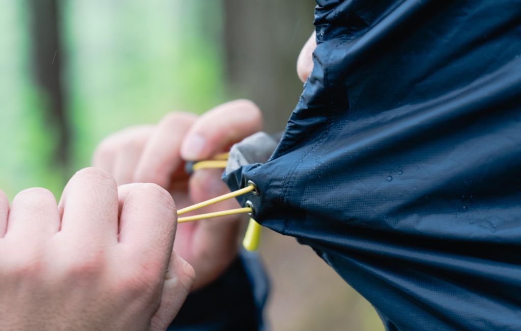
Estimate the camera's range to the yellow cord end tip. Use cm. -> Roughly 32 centimetres.
